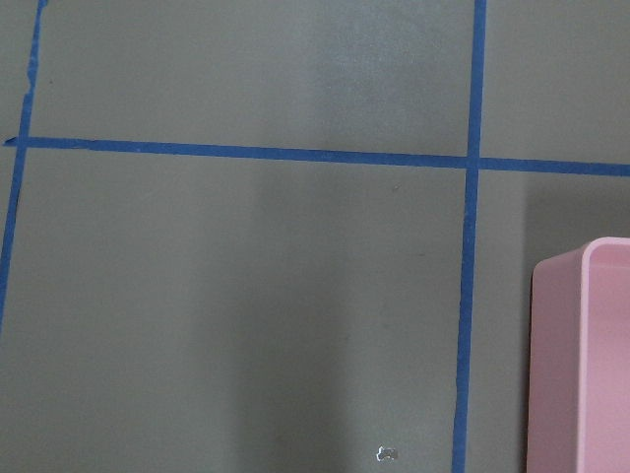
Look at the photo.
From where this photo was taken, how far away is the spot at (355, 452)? 14.4 in
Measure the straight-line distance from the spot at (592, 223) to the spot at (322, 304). 9.0 in
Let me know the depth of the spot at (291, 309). 15.0 in
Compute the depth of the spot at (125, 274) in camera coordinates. 15.7 in
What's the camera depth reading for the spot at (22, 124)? 16.5 in
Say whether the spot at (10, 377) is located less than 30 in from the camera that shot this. yes
